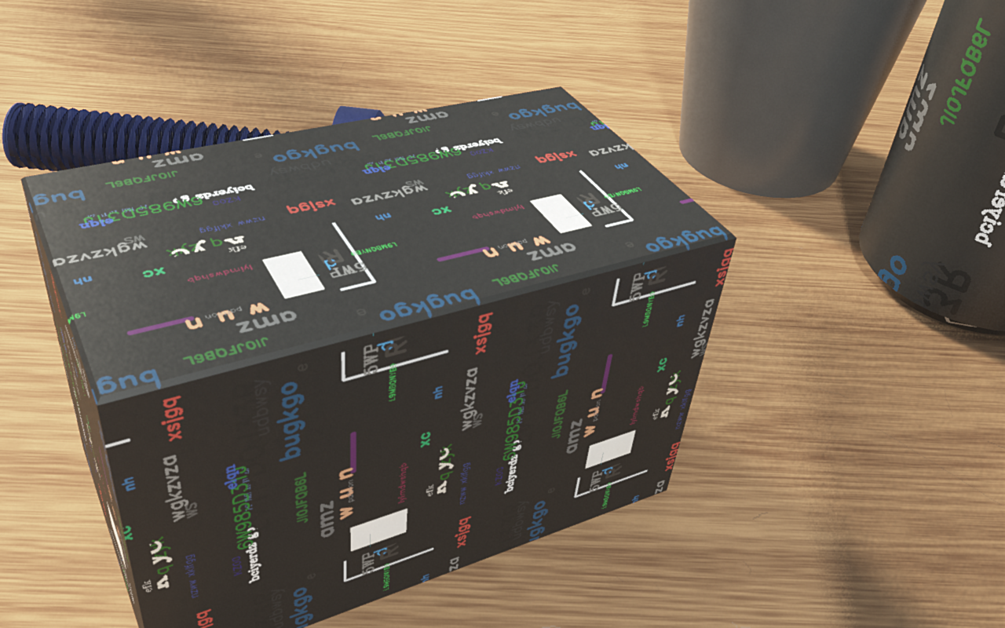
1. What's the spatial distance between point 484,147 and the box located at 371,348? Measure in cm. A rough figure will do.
6 cm
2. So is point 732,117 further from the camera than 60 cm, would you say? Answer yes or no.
No
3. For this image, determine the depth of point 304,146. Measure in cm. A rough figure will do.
21 cm
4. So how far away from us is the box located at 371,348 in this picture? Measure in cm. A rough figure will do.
17 cm
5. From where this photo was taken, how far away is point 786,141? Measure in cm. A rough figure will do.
34 cm
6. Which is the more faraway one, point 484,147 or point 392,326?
Point 484,147
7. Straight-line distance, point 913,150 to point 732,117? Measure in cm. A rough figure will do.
7 cm
